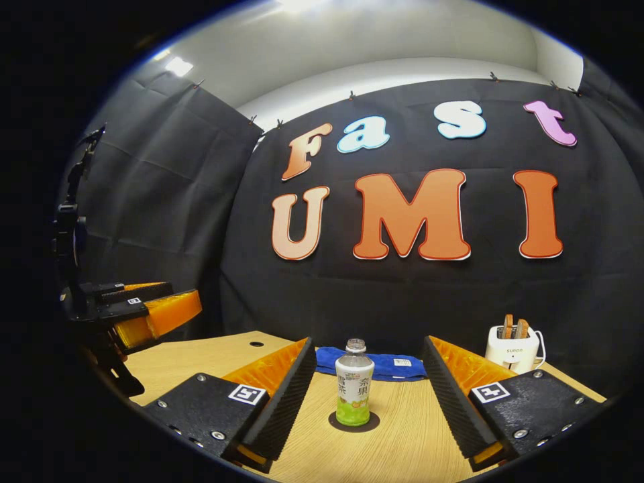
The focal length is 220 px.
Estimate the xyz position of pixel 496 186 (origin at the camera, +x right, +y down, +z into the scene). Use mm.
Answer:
(449, -173, 412)

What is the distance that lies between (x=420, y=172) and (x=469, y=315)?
474 mm

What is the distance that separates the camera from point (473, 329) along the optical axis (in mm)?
402

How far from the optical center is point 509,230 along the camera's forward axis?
0.380 meters

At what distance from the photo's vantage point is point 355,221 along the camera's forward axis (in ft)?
2.131

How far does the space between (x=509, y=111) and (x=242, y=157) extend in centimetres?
138.7

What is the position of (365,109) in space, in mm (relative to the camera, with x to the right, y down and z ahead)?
(156, -664, 767)

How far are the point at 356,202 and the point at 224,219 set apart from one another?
75.8 cm

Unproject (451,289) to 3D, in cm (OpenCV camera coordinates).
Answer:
(31.5, 13.7, 45.1)

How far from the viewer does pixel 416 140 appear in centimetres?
58.4

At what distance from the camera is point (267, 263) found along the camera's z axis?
849mm

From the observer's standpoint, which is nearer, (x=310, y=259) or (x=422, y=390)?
(x=422, y=390)

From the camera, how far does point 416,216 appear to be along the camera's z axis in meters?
0.533

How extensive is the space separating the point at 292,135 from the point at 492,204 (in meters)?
0.993

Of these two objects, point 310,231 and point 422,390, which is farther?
point 310,231

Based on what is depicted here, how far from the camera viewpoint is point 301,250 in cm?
75.3

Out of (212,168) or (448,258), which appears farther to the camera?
(212,168)

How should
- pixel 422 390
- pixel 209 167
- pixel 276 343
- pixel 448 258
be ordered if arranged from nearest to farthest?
pixel 422 390 < pixel 448 258 < pixel 276 343 < pixel 209 167

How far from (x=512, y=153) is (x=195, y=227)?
50.63 inches

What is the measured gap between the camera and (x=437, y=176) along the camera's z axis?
1.695 ft

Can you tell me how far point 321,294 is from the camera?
0.667 metres

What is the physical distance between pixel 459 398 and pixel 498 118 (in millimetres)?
842

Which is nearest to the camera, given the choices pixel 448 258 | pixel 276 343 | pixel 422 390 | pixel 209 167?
pixel 422 390
